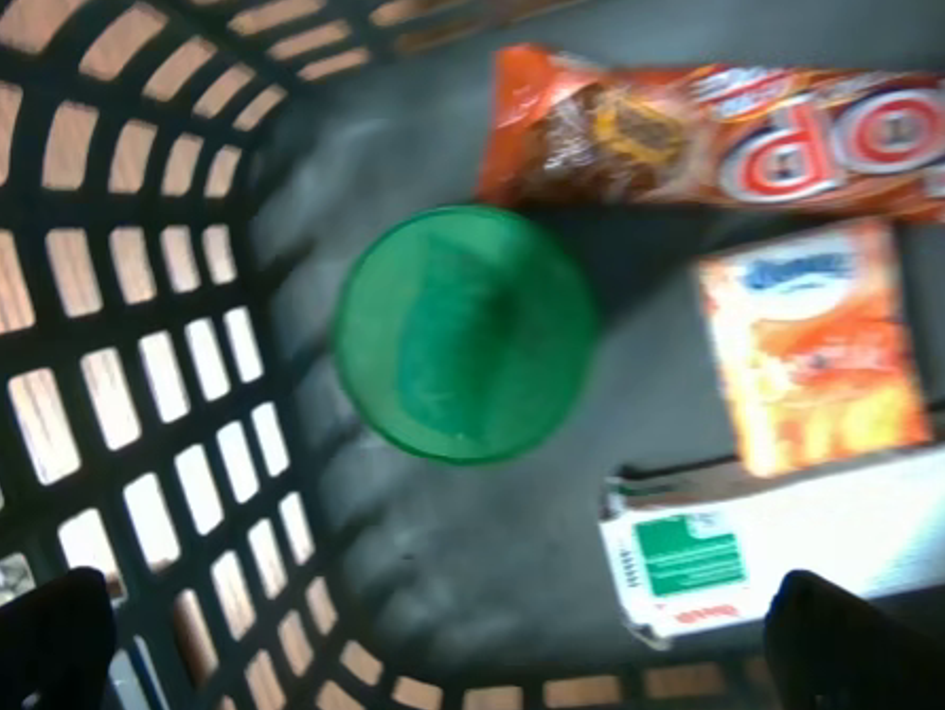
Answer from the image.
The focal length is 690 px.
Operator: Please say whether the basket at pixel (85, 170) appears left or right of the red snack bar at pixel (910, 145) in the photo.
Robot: left
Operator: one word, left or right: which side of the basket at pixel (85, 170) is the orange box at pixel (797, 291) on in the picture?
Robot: right
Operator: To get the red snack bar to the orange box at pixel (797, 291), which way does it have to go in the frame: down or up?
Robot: down
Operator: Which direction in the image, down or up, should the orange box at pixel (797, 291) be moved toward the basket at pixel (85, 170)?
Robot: up
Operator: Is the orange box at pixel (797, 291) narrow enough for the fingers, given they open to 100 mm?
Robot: yep
